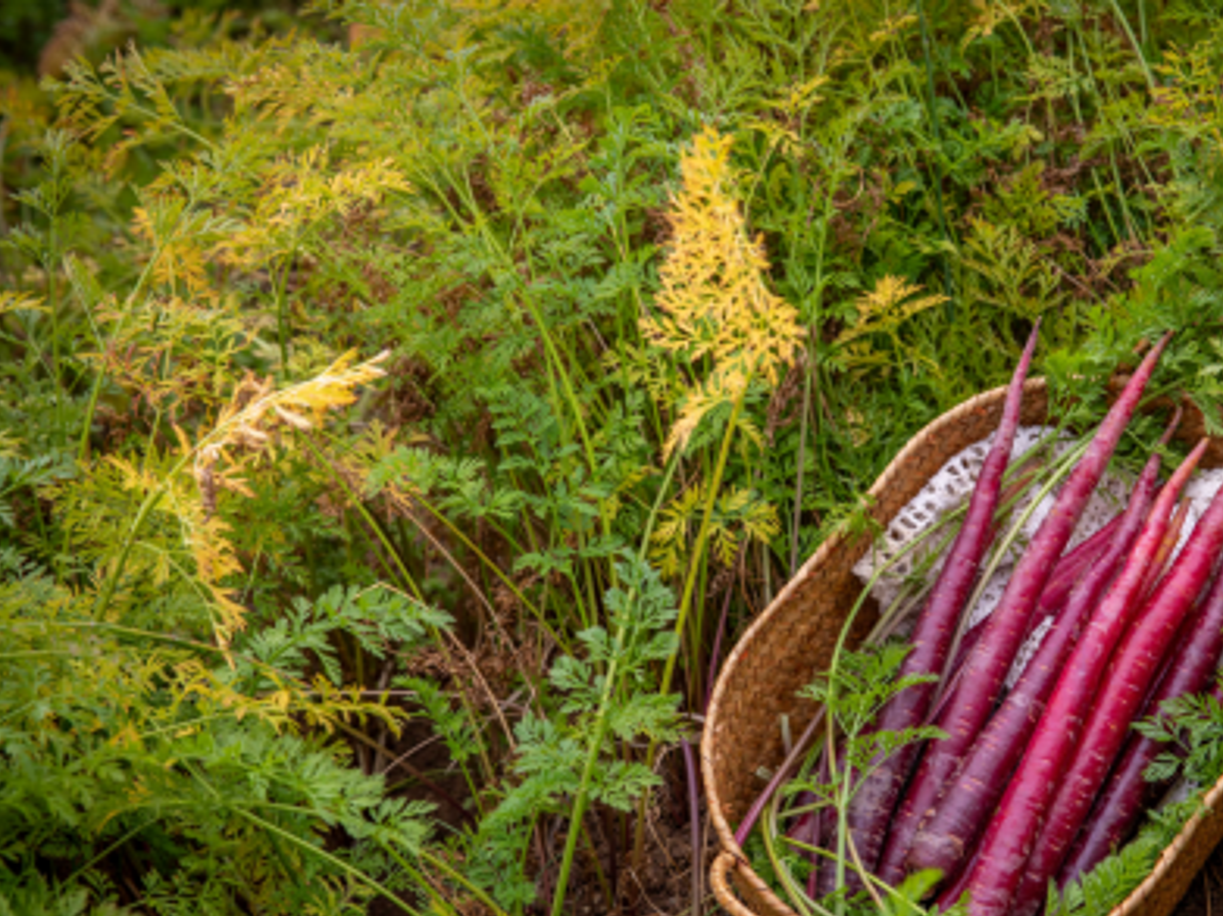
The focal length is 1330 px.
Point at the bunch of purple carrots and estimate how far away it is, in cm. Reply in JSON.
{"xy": [1061, 698], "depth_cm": 59.8}
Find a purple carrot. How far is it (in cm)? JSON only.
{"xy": [933, 633], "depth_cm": 64.5}
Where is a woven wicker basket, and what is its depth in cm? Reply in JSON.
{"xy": [780, 695], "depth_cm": 65.4}
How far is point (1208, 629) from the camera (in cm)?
59.6
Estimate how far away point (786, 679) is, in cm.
65.5
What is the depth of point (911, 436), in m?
0.70
